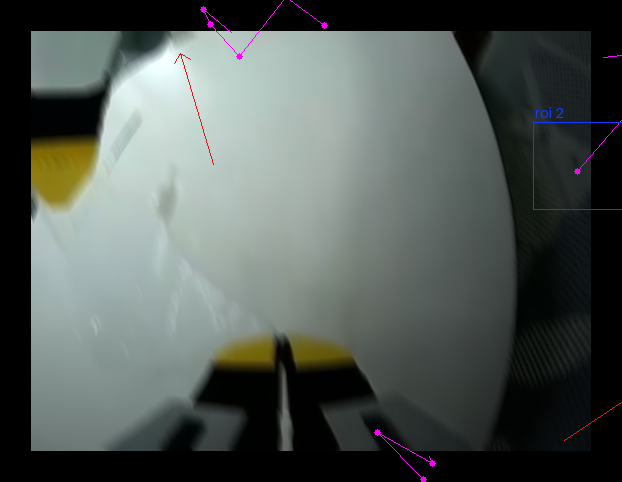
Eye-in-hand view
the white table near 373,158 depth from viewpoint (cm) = 20.4
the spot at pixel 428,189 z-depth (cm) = 17.8
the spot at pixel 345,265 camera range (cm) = 17.7
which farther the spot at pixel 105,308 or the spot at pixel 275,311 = spot at pixel 105,308
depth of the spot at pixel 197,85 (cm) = 38.7
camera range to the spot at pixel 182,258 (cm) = 22.7
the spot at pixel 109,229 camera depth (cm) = 29.7
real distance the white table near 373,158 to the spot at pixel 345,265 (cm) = 8.9
